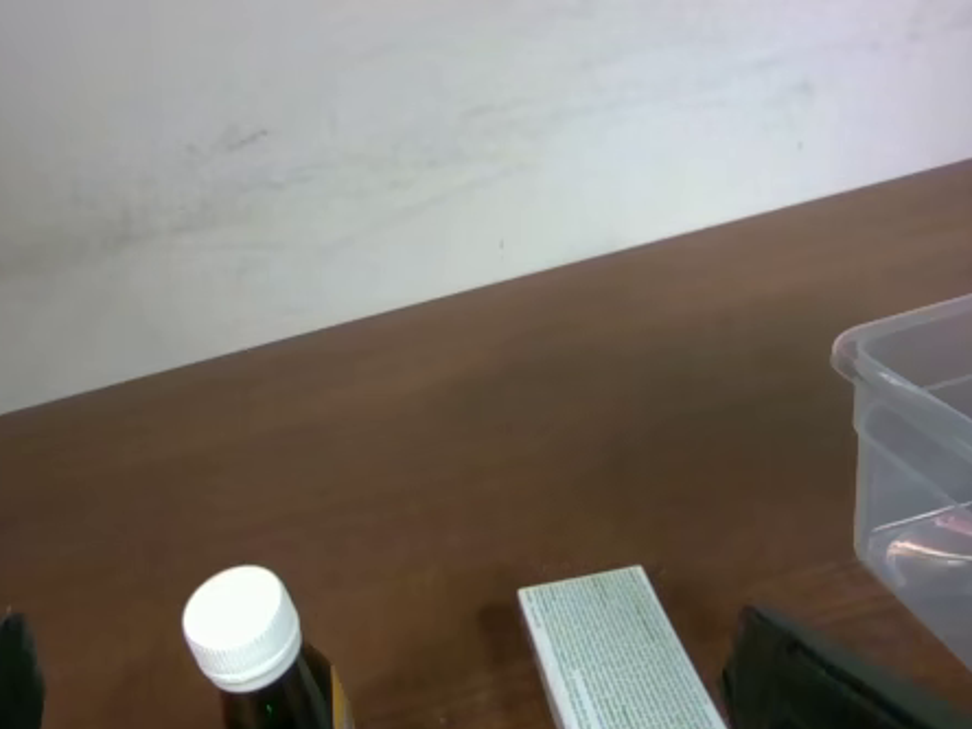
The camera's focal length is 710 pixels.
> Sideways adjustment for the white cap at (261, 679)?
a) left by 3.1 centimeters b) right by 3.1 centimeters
a)
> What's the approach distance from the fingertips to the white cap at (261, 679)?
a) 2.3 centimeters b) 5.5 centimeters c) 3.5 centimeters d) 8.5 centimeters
b)
